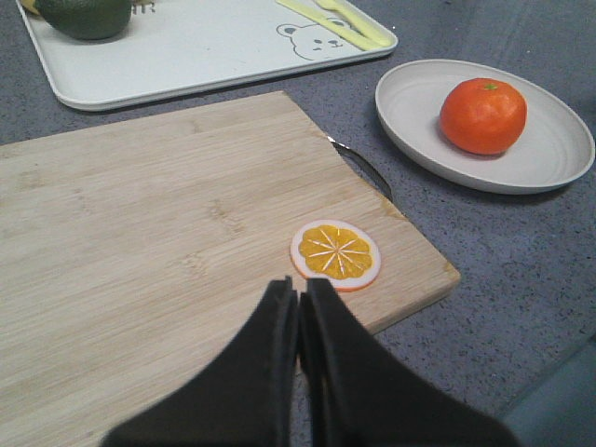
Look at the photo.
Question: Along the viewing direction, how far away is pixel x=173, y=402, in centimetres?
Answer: It's roughly 6.6 cm from the lens.

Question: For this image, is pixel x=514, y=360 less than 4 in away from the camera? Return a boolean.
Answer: False

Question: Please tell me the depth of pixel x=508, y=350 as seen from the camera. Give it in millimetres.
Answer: That's 280 mm.

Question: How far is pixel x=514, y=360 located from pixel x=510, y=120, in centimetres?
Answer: roughly 20.3 cm

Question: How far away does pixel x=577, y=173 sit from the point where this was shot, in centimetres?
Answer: Approximately 38.3 cm.

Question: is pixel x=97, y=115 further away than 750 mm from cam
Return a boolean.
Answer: False

